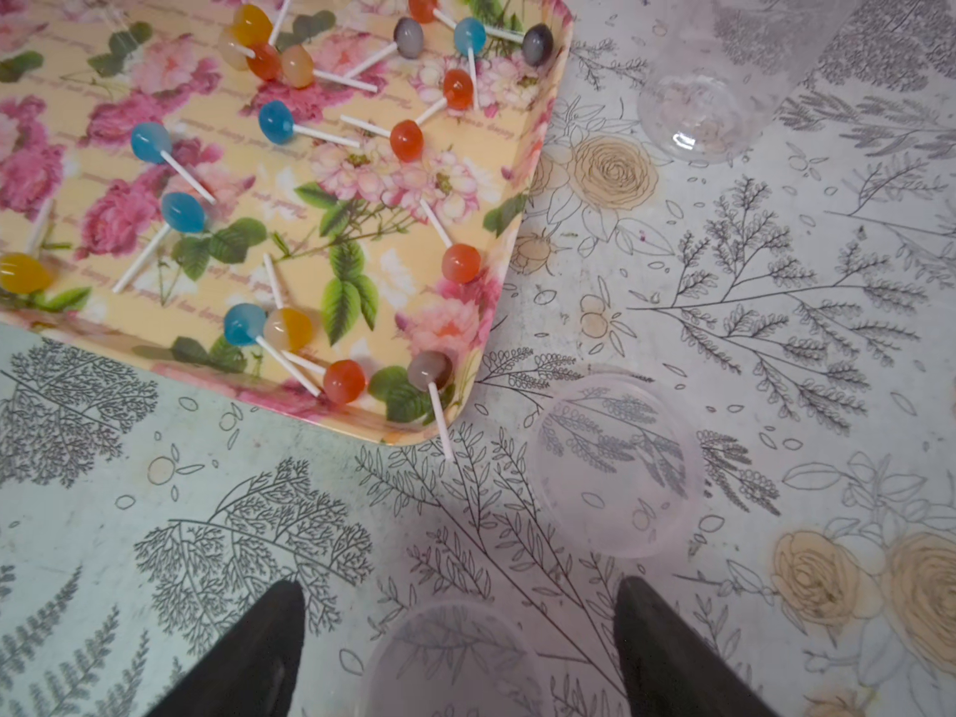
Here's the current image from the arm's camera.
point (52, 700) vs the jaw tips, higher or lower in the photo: Lower
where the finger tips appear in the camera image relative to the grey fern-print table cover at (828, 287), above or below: Below
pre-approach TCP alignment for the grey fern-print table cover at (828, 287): Right by 0.150 meters; up by 0.039 meters
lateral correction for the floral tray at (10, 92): Left
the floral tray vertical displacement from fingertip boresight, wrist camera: Up by 0.108 meters
